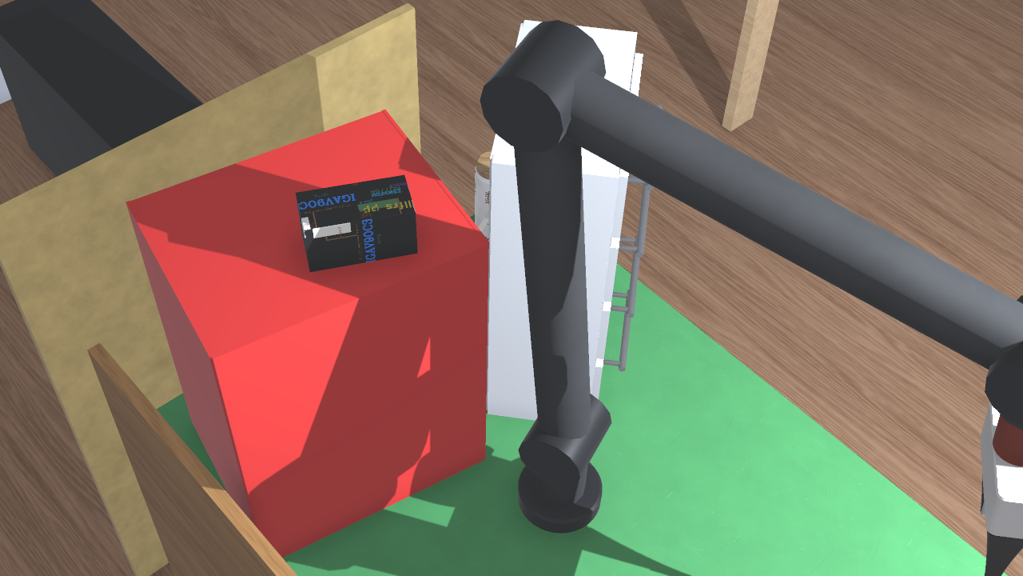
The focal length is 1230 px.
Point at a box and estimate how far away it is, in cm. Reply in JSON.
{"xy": [357, 222], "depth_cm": 142.2}
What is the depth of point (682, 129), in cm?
122.7
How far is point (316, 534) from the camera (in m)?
1.752
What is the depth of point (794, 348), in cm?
322.7
